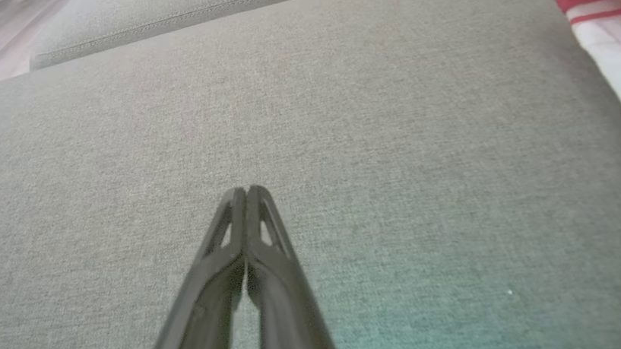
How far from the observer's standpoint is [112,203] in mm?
178

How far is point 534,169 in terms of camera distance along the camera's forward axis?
16.6 cm

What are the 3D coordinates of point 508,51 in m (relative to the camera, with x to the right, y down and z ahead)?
(0.107, -0.068, 0.225)

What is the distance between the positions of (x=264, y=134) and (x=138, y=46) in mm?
228

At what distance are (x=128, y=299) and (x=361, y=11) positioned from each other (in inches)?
10.34

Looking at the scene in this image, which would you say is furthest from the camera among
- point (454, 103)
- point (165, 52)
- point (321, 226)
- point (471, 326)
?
point (165, 52)

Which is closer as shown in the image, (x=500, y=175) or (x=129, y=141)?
(x=500, y=175)

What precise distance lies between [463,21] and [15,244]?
294 mm

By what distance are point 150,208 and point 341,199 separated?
3.56 inches

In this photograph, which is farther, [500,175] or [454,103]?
[454,103]

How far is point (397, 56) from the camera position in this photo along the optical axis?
235mm

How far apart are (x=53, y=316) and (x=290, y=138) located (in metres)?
0.135

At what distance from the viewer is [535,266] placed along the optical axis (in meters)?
0.140

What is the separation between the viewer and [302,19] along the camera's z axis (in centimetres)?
30.5

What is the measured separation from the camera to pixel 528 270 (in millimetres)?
139

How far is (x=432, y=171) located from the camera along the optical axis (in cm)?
17.0

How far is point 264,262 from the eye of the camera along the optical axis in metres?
0.075

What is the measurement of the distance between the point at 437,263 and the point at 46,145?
239 millimetres

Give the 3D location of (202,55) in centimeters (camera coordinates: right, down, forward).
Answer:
(-8.4, -9.3, 28.2)

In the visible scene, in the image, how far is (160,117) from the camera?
0.225 metres

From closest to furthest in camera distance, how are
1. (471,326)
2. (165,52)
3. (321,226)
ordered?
1. (471,326)
2. (321,226)
3. (165,52)

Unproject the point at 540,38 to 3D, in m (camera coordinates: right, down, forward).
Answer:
(0.128, -0.077, 0.231)
